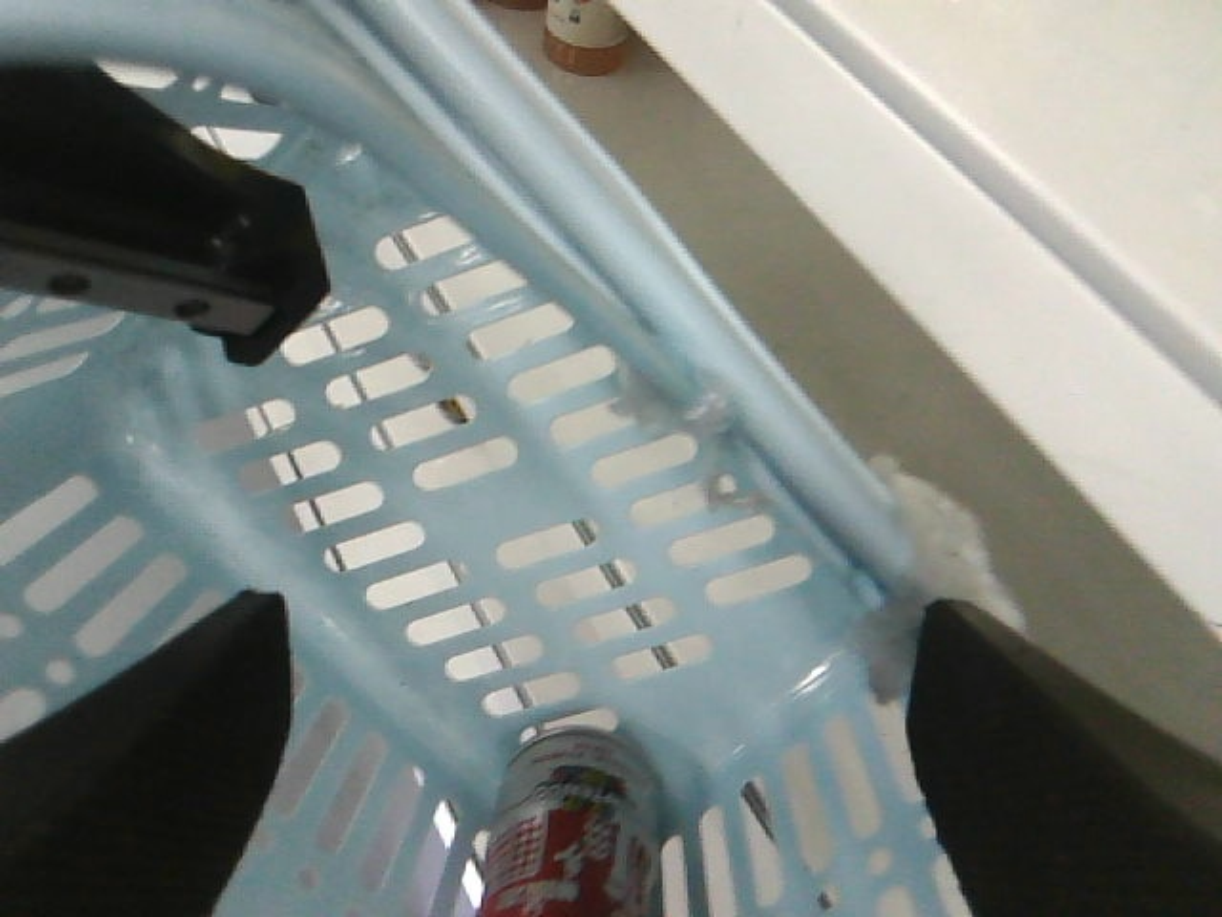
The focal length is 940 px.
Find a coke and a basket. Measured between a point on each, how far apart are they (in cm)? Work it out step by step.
Coke: at (564, 841), depth: about 29.4 cm
Basket: at (478, 459), depth: about 30.6 cm
Difference across the image: about 12.1 cm
Depth difference = 30.6 - 29.4 = 1.2 cm
Total distance = sqrt(difference across the image^2 + depth difference^2) = sqrt(12.1^2 + 1.2^2) = 12.2 cm
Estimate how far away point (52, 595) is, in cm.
27.0
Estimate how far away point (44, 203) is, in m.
0.112
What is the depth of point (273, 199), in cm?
13.9
